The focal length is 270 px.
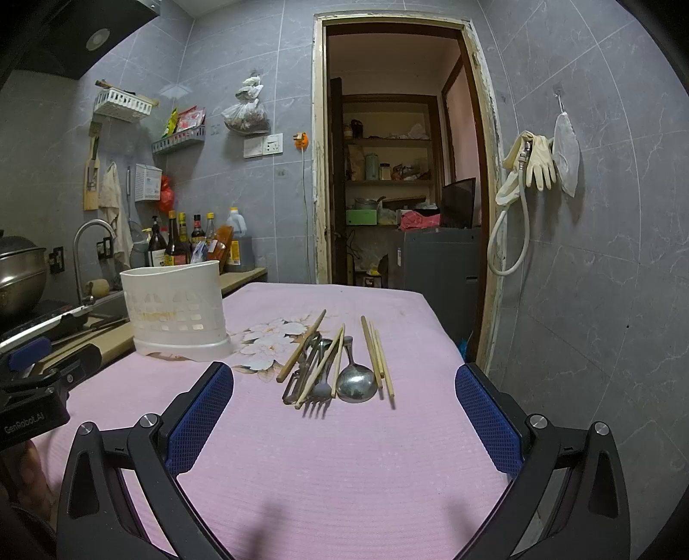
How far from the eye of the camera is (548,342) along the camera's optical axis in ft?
2.312

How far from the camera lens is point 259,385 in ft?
0.890

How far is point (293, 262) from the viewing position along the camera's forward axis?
3.413 feet

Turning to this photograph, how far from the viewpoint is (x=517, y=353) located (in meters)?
0.920

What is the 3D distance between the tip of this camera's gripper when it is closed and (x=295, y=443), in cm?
11.5

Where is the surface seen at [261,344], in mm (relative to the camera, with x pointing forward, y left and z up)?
(371, 118, -84)

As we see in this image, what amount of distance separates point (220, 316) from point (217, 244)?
69.1 centimetres

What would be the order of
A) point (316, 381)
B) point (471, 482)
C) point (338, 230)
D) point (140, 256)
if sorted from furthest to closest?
point (338, 230), point (140, 256), point (316, 381), point (471, 482)

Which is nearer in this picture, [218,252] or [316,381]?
[316,381]

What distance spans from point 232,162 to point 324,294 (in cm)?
76.5

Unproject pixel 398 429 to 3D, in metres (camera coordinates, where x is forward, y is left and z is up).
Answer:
(0.202, -0.049, -0.123)

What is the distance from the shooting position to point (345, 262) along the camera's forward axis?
1849 millimetres

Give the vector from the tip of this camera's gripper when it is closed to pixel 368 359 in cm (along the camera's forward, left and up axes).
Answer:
(19.9, -3.3, -5.5)

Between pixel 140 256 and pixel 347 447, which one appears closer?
pixel 347 447

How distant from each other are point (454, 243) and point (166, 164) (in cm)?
154.1

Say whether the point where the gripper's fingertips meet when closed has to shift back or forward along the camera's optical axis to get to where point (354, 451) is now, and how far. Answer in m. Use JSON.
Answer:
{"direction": "forward", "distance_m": 0.051}

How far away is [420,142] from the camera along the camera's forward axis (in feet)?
6.555

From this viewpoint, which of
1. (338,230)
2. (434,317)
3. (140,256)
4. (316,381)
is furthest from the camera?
(338,230)

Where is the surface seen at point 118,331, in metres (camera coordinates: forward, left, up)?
(0.387, 0.450, -0.088)

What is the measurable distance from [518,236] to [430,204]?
4.312 feet

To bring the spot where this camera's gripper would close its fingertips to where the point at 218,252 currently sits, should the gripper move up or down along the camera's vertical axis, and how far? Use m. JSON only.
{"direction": "up", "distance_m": 0.169}

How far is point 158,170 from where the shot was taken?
87.1cm

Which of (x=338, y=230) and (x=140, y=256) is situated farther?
(x=338, y=230)

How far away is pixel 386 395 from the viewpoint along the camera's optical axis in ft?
0.829

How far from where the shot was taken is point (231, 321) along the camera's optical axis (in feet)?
1.549

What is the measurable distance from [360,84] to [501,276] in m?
2.076

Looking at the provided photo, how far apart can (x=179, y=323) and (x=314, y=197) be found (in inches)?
30.82
